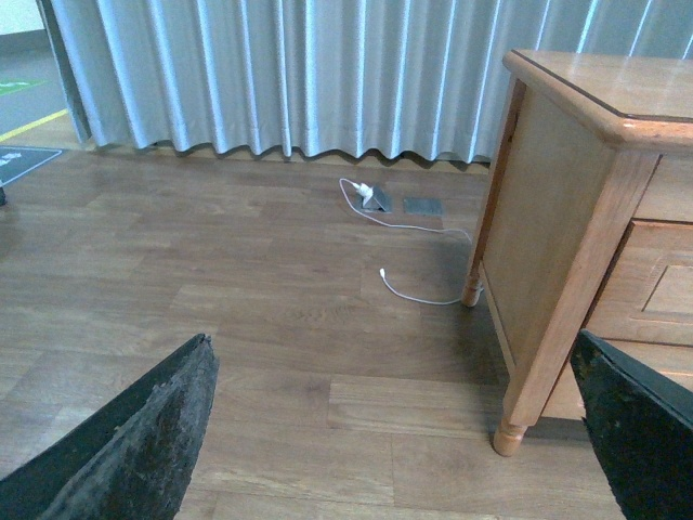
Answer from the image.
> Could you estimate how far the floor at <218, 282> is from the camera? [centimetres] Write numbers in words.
One hundred three centimetres.
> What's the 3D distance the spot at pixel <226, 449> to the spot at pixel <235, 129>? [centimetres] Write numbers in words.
One hundred thirty-one centimetres.
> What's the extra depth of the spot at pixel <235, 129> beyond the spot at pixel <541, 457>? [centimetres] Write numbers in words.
Ninety-nine centimetres.
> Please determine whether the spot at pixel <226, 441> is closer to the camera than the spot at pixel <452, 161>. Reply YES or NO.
YES.
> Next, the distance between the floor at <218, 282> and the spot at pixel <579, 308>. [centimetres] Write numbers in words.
Seventy-nine centimetres.
